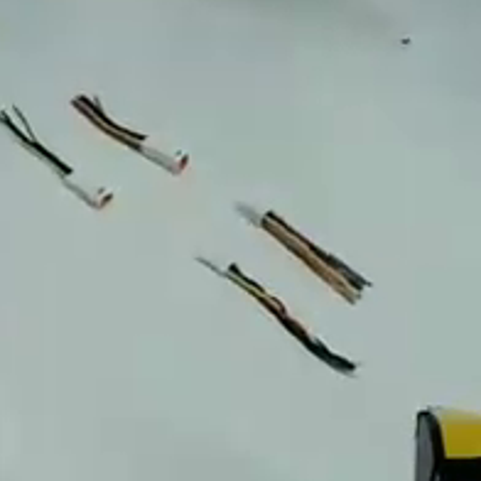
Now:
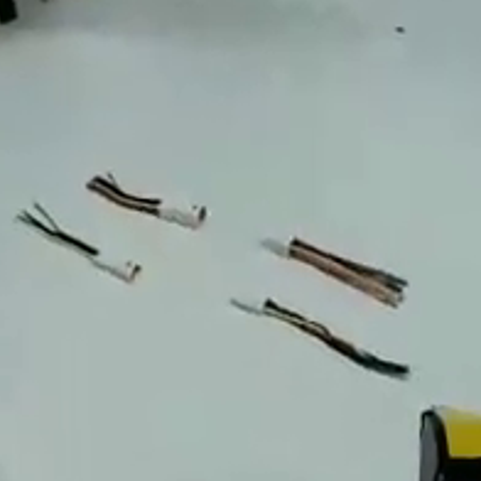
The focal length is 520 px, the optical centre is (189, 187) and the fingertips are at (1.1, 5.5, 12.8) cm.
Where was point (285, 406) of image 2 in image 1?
[233, 375]
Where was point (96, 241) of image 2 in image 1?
[71, 160]
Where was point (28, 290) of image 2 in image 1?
out of view
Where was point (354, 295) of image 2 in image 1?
[316, 282]
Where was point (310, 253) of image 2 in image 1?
[281, 229]
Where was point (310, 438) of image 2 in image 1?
[253, 413]
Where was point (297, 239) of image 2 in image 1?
[272, 212]
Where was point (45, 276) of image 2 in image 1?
[11, 182]
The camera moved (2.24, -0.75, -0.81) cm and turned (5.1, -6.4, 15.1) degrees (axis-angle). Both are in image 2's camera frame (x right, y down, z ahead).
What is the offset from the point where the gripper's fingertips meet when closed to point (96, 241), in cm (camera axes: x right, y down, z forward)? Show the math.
Same point in image 1: (71, 160)
Lens distortion: small
Without the rotation = (71, 160) rotated by (-5.1, 6.4, -15.1) degrees = (133, 230)
Disparity in x = 133 - 96 = 37 px
Pixels from centre = 133 - 189 = -56 px
Depth = (focal length * move right - pixels from centre * move ahead) / disparity = (520 * 2.24 - (-56) * (-0.81)) / 37 = (1164.8 - 45.36) / 37 = 1119.44 / 37 = 30.3 cm
Right of the camera = (x - centre x) * depth / focal length = (96 - 189) * 30.3 / 520 = -5.4 cm
Down from the camera = (y - centre y) * depth / focal length = (241 - 187) * 30.3 / 520 = 3.1 cm
From the fingertips = (right, down, depth) - fingertips = (-5.4, 3.1, 30.3) - (1.1, 5.5, 12.8) = (-6.5, -2.4, 17.5) cm
Would the fingertips close on that exact spot? no
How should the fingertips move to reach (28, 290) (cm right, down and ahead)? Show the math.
Same point in image 1: out of view, so can't triangulate
Depth ~ 28.0 cm
Right of the camera ~ -9.1 cm
Down from the camera ~ 5.9 cm
From the fingertips = (right, down, depth) - fingertips = (-9.1, 5.9, 28.0) - (1.1, 5.5, 12.8) = (-10.2, 0.4, 15.2) cm
Would the fingertips close on that exact spot? no
